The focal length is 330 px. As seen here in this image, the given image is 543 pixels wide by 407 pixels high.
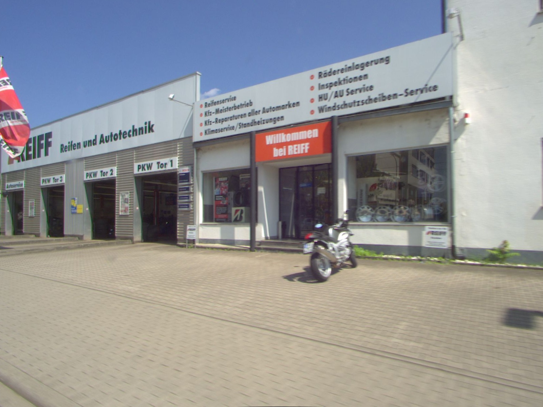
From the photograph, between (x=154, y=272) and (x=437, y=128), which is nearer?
(x=154, y=272)

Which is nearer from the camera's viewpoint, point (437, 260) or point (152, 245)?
point (437, 260)

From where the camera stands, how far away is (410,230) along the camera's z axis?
8.79 meters

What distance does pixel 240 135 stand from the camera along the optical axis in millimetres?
11785

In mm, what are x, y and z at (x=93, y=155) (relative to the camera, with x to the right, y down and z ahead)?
(-9357, -2409, 17765)

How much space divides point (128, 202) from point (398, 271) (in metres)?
12.9

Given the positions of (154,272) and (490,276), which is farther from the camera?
(154,272)

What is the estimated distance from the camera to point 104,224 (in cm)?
1925

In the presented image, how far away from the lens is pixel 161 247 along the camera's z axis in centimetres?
1276

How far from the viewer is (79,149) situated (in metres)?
18.5

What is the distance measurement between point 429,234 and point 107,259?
9.06 meters

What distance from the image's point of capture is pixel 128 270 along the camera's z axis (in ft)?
27.2

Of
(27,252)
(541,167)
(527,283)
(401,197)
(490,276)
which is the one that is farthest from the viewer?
(401,197)

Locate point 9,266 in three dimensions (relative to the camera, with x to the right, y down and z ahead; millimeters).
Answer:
(-7008, 1627, 9050)

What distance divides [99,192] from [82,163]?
263 inches

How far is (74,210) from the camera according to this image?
61.1 ft

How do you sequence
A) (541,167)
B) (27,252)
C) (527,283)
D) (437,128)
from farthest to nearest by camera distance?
(27,252) > (437,128) > (541,167) > (527,283)

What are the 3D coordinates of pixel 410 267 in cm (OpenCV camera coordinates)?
(317, 141, 752)

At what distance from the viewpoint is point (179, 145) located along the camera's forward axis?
14.0 meters

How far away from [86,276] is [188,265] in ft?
7.52

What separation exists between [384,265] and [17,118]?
12.7m

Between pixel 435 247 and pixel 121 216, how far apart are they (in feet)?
45.6

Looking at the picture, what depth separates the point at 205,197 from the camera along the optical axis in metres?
13.6
